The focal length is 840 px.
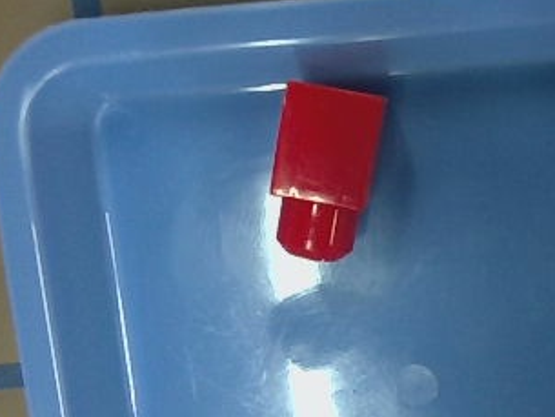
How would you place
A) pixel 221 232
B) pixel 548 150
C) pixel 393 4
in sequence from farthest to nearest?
pixel 221 232 > pixel 548 150 > pixel 393 4

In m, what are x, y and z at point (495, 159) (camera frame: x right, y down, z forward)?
(0.077, -0.017, 0.290)

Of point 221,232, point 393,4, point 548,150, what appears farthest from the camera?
point 221,232

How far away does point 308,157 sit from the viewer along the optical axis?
0.27 meters

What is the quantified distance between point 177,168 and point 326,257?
0.07m

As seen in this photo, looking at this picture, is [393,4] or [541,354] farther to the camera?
[541,354]

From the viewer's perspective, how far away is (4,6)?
31.5 cm

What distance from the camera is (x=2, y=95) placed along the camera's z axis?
0.29 m

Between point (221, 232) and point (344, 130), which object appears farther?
point (221, 232)

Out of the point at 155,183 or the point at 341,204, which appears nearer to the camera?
the point at 341,204

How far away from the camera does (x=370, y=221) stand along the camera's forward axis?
30.3cm

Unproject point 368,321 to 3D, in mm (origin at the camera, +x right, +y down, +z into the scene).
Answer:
(33, 42, 309)

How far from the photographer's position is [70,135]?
1.000 ft

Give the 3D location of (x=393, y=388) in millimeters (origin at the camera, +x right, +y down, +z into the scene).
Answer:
(43, 67, 311)

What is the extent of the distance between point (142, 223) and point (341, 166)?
8.4 centimetres

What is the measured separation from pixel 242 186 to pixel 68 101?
0.07 metres

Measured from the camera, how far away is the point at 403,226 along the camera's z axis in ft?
0.99

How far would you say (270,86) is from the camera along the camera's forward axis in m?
0.30

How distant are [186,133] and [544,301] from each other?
14.2cm

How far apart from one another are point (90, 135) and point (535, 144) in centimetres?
15.8

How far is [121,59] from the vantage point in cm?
28.4

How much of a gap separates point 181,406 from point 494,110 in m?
0.16

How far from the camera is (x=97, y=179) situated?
1.035 feet
